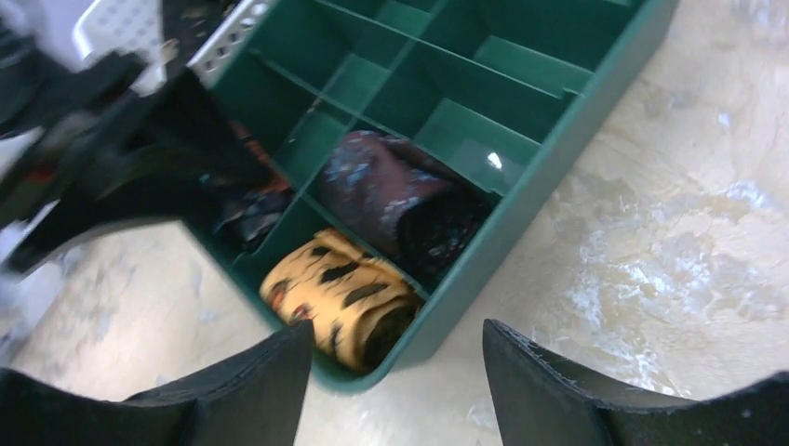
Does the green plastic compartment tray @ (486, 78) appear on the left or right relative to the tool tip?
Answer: Right.
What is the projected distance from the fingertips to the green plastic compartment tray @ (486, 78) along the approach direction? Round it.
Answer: 15 centimeters.
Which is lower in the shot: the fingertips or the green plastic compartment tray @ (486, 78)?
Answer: The fingertips.
